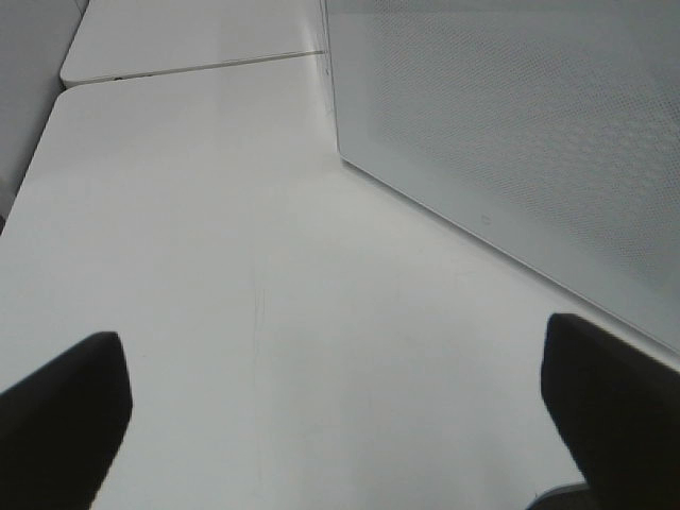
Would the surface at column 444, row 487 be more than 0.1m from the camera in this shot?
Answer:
Yes.
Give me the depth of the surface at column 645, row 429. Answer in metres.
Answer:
0.086m.
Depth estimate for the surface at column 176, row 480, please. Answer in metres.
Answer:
0.356m.
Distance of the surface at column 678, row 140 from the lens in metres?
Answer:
0.286m.
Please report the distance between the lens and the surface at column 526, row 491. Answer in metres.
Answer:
0.332m.
